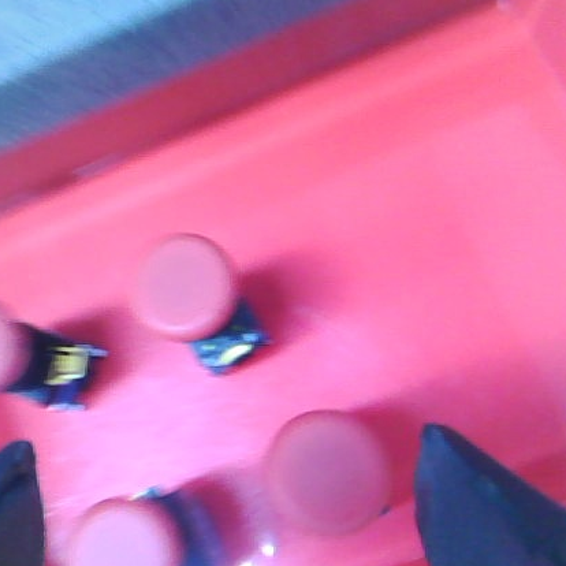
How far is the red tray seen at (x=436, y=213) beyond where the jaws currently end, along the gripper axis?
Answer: Approx. 19.0 centimetres
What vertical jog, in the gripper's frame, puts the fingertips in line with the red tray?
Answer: Up: 0.4 centimetres
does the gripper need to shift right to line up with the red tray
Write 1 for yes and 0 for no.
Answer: 1
